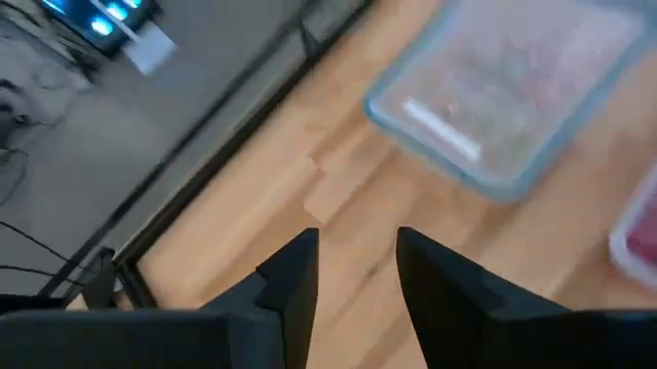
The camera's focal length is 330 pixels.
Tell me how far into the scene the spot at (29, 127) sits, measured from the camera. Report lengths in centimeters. 245.1 centimeters
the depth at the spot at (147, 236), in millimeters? 487 millimeters
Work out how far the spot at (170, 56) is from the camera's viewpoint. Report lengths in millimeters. 2233 millimeters
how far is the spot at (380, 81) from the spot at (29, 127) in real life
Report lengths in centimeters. 312.8 centimeters
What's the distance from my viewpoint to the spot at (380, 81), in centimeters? 36.3 centimeters
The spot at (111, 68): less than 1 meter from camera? no
